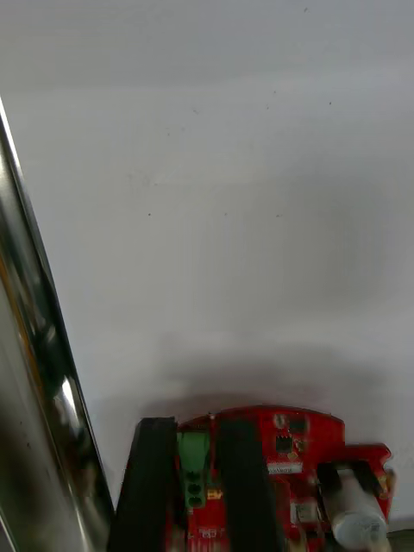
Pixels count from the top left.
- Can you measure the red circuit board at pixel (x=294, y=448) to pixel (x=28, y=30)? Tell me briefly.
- Approximately 0.147 m.
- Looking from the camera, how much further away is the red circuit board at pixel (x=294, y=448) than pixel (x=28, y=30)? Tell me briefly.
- 0.031 m farther.
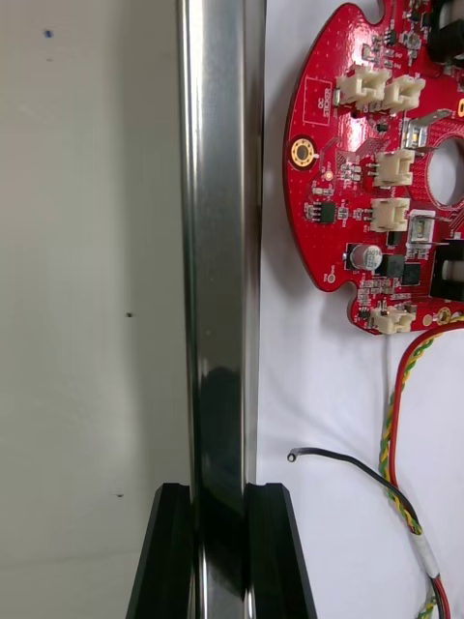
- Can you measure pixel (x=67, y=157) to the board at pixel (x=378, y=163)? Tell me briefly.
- Approximately 0.096 m.
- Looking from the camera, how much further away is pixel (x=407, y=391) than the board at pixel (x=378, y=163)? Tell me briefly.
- 0.030 m farther.
